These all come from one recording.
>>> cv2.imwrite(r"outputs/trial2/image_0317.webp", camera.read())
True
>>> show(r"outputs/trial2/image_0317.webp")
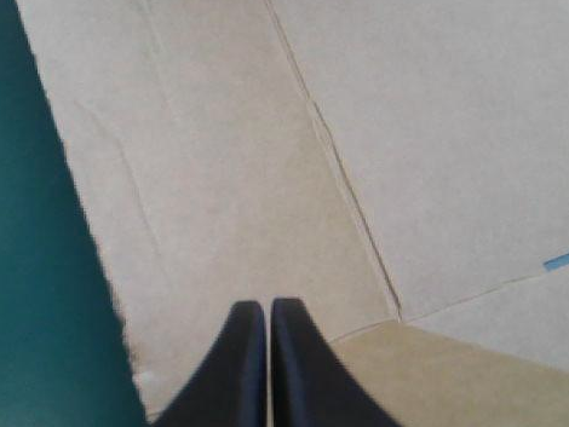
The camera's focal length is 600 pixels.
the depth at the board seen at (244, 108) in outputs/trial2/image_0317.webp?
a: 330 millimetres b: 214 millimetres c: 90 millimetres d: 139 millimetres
b

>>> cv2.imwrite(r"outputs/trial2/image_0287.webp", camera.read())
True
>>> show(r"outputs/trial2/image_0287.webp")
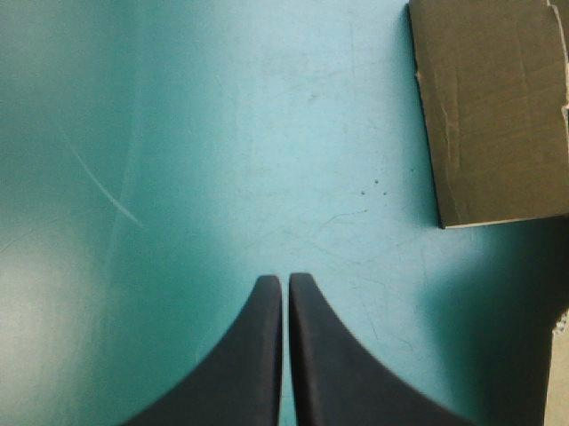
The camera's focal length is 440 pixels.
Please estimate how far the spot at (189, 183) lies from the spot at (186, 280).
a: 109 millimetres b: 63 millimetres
b

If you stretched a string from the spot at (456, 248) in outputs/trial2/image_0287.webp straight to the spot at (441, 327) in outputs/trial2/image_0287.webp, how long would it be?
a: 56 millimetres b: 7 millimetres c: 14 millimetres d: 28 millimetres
a

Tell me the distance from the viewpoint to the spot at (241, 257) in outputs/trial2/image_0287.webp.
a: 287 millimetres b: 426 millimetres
a

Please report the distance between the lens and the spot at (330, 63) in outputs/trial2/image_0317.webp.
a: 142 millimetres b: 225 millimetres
b

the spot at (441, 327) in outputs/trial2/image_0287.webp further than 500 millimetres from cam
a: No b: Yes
a

